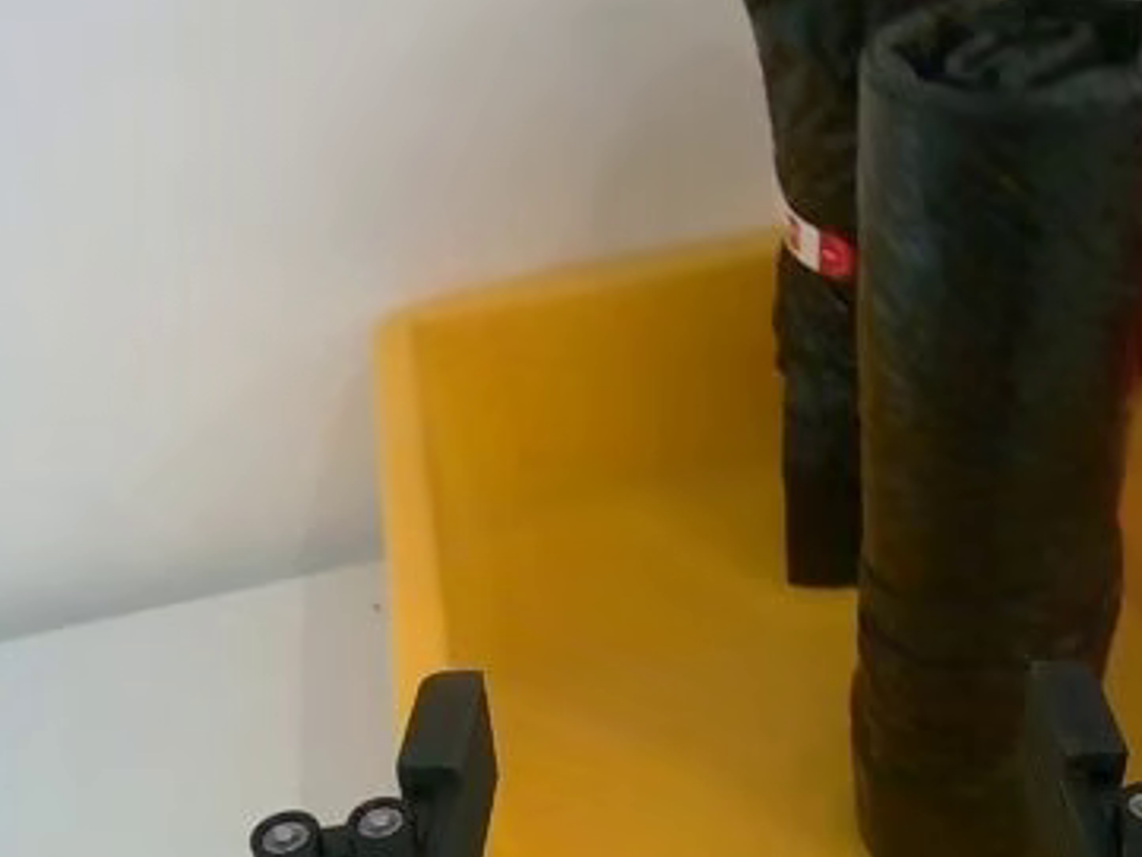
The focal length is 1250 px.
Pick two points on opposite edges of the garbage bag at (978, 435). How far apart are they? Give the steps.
Actual size ≈ 4.0 cm
Edge pixels: (863, 420), (1123, 455)
Size in pixels = √((1123 - 863)² + (455 - 420)²) = 262 px
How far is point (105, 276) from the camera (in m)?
0.31
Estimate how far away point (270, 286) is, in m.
0.32
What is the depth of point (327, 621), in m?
0.34
